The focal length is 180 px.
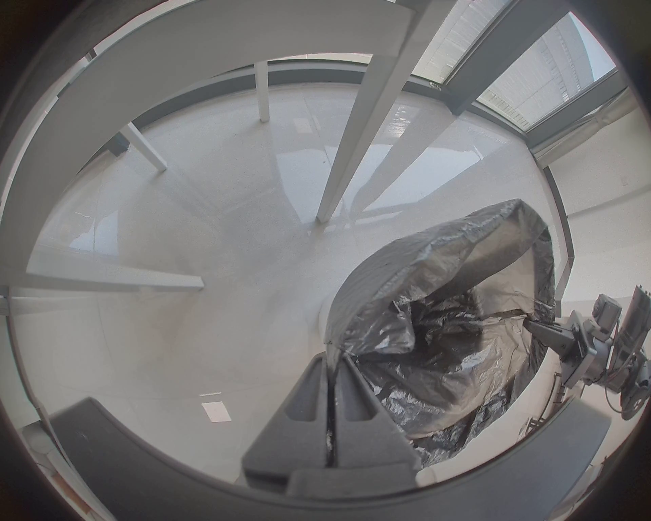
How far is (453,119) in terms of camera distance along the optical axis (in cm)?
60.0

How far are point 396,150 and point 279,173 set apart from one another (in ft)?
1.248

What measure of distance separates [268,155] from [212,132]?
0.680 feet

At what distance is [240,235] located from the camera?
37.2 centimetres

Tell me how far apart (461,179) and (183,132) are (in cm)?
97.9

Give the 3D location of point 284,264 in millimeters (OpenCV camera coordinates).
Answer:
(-91, 7, 382)

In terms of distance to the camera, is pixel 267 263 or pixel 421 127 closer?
pixel 267 263

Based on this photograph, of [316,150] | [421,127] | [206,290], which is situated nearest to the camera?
[206,290]

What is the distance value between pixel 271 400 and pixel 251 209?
45.0 centimetres

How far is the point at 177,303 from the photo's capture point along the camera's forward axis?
1.065ft

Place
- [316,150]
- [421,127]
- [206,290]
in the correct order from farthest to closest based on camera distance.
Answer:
[421,127] > [316,150] > [206,290]

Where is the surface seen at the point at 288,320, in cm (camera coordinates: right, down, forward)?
(-8.2, 12.8, 36.7)

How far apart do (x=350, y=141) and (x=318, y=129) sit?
14.95 inches

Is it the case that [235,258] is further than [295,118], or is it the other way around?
[295,118]

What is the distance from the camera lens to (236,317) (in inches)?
13.68

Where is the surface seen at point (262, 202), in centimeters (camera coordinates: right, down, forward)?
(-14.9, -13.9, 39.0)

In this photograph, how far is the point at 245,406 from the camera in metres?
0.319

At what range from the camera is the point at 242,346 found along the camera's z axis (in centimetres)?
34.0

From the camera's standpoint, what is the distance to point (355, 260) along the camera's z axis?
0.414m

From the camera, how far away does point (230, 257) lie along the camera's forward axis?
0.362 m

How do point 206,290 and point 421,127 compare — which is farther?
point 421,127

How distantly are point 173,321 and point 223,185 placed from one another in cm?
35.0

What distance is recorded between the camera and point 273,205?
39.3 cm
